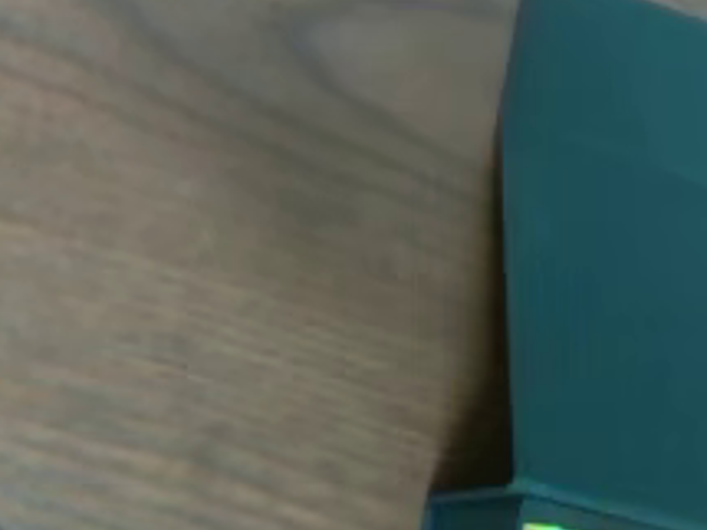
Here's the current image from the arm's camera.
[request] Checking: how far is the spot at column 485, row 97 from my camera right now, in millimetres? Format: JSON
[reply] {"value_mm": 466}
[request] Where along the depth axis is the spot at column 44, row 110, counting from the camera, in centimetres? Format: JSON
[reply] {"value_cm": 41.1}
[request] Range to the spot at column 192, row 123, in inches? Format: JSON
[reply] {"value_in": 16.8}
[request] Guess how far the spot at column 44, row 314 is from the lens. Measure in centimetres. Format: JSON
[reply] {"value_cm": 39.2}
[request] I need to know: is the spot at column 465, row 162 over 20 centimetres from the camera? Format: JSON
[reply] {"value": true}
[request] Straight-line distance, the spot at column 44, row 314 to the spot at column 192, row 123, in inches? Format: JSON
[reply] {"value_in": 3.8}
